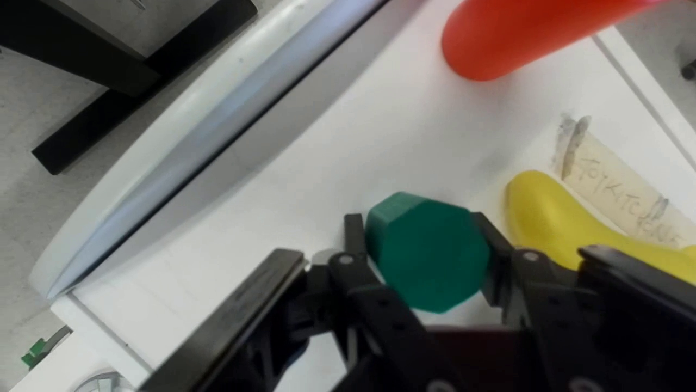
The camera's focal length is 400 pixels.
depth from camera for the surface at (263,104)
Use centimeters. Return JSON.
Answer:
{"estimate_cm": 16.2}
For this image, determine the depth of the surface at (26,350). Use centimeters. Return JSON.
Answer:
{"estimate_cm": 99.2}
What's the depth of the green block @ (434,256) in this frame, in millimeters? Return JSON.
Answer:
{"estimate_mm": 142}
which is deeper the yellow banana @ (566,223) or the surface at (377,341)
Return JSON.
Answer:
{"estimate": "yellow banana @ (566,223)"}
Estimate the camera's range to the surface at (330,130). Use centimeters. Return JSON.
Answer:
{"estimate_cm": 17.1}
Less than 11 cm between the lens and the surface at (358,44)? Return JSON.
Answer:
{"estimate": false}
